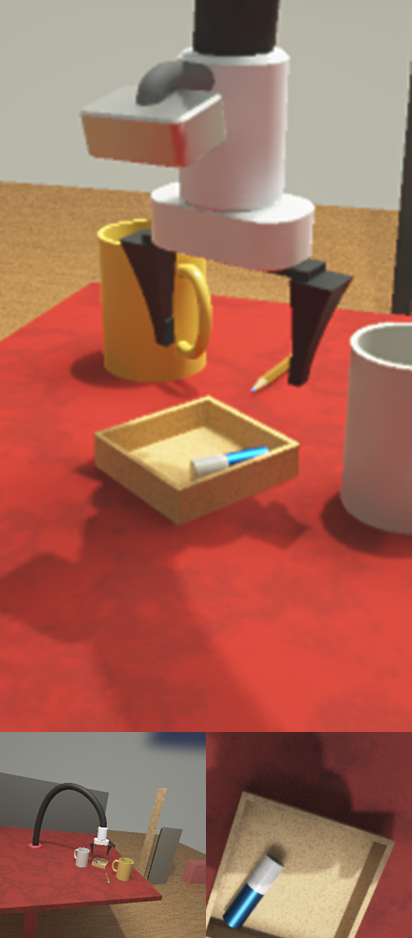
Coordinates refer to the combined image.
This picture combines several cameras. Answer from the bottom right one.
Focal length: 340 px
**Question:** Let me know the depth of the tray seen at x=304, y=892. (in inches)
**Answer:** 8.7

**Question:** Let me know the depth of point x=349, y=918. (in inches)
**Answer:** 8.5

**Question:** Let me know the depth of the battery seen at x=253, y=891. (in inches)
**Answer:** 7.9

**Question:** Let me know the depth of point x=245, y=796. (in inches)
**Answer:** 7.3

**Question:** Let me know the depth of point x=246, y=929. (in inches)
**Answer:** 8.6

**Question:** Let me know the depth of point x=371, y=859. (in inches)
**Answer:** 8.5

